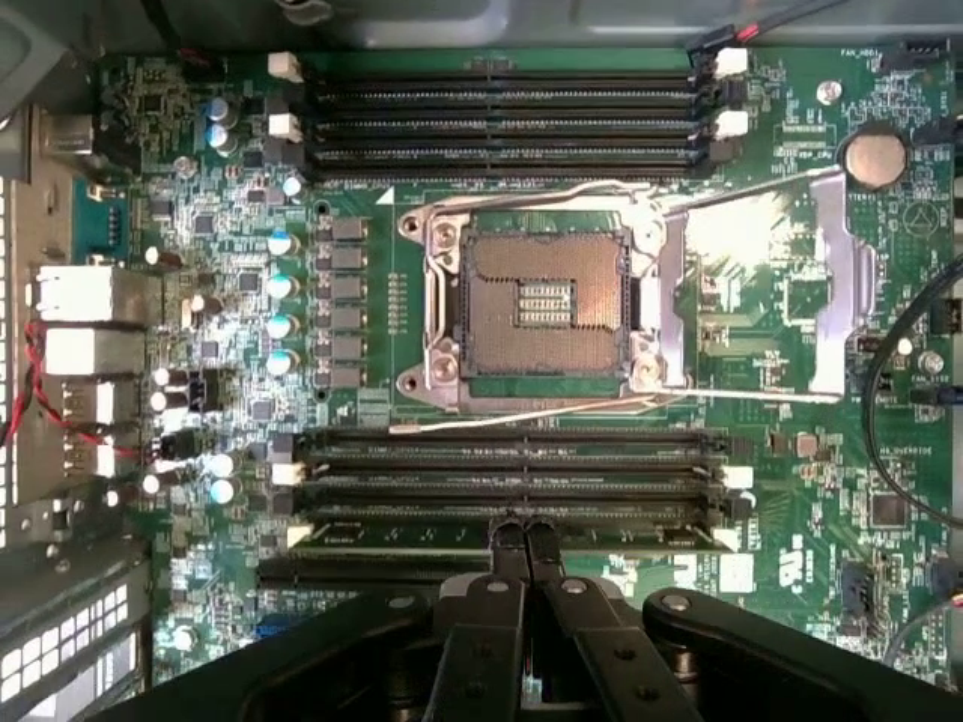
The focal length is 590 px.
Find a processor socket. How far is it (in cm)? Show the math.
Pixel: (540, 301)
Opposite edges: (461, 304), (626, 303)
Size in the image = √((626 - 461)² + (304 - 303)²) = 165 px
True size ≈ 5.7 cm
Depth = focal length × true size / size in the image = 590 × 5.7 / 165 = 20.4 cm
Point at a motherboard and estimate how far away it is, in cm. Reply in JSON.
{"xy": [844, 497], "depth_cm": 20.6}
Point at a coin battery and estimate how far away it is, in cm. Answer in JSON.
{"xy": [870, 155], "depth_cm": 20.0}
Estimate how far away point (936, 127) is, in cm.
19.9
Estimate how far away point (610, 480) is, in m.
0.205
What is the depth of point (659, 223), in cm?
20.1
